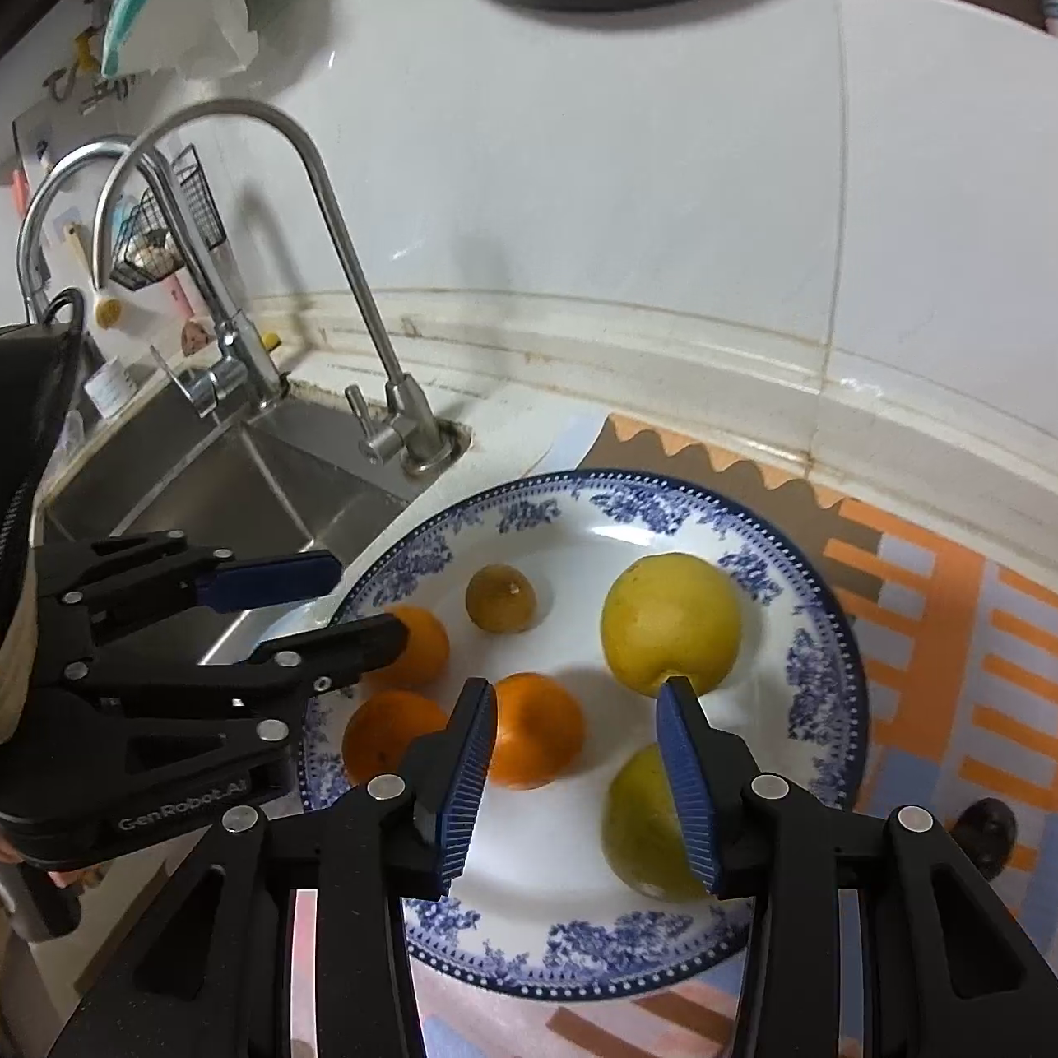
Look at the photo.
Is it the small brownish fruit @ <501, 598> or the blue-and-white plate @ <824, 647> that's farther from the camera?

the small brownish fruit

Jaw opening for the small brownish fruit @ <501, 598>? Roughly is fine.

about 1 in

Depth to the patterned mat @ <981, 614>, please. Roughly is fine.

about 7 in

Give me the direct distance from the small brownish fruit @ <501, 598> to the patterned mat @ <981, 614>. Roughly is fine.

about 8 in

